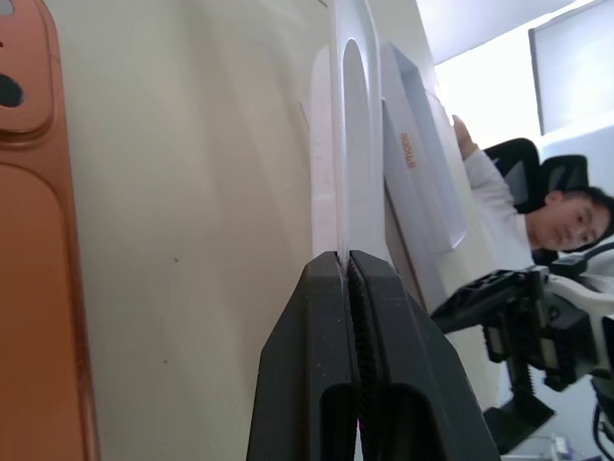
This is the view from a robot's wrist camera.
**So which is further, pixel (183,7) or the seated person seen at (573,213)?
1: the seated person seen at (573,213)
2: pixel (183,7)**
1

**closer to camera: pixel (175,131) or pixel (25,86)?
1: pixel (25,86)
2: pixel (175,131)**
1

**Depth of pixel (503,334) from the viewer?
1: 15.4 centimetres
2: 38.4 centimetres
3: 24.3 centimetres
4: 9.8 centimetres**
3

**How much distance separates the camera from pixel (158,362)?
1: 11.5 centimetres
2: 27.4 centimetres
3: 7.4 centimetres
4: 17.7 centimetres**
1

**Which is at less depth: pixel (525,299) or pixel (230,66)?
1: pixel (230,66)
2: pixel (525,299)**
1

